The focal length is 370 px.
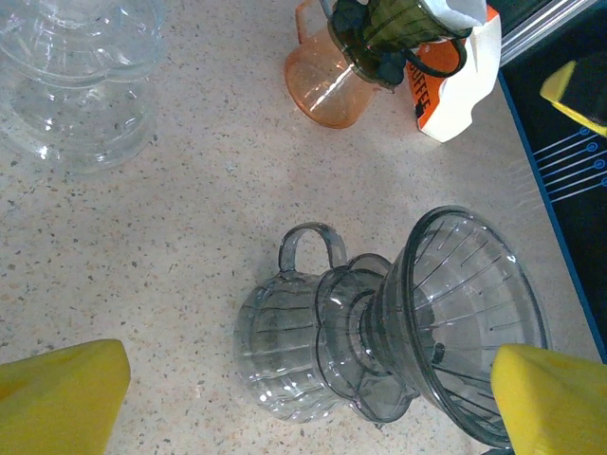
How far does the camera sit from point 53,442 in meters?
0.068

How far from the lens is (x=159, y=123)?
301mm

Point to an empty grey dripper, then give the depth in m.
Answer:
[469,322], 0.206 m

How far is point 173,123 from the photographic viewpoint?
308 millimetres

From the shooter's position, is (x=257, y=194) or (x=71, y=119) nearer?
(x=71, y=119)

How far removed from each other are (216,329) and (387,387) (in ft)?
0.427

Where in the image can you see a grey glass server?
[285,351]

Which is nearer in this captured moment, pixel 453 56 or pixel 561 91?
pixel 561 91

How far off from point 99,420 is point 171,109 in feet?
0.911

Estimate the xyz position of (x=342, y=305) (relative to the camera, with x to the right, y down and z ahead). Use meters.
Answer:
(0.022, 0.044, 0.208)

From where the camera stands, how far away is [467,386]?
185mm

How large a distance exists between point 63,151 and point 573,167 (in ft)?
2.749

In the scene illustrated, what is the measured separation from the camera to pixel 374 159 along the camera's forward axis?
446mm

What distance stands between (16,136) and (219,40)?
211 mm

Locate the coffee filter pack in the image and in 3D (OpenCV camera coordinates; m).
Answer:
(455, 85), at (0.201, -0.186, 0.484)

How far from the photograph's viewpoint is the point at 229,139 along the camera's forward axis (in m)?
0.335

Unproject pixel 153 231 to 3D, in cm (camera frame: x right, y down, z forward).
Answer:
(-10.9, 0.3, 26.8)

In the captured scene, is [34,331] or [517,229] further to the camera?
[517,229]

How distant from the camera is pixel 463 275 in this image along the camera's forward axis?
0.673 ft

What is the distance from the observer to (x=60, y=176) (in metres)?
0.245
